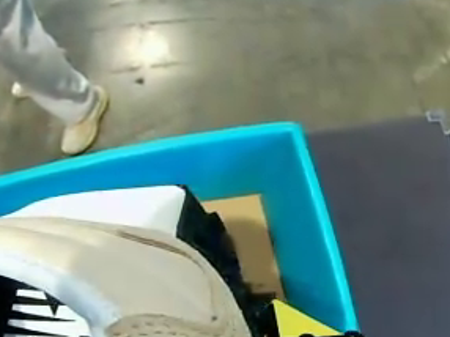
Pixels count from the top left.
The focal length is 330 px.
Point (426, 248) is 0.0 inches above the work surface.
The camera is 14.0 inches above the work surface.
